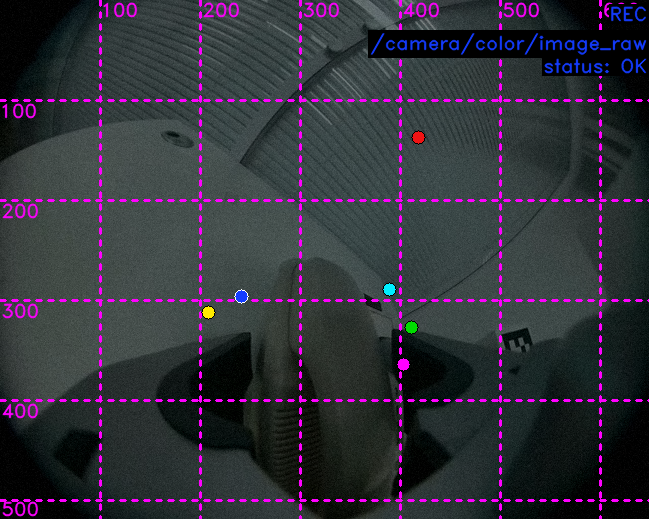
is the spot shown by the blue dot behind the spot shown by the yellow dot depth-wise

yes

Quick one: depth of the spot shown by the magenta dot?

about 2.8 in

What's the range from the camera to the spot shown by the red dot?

about 11.8 in

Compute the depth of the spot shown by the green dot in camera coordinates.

about 31.2 in

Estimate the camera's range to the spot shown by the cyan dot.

about 26.4 in

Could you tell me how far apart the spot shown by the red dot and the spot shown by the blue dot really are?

about 19.9 in

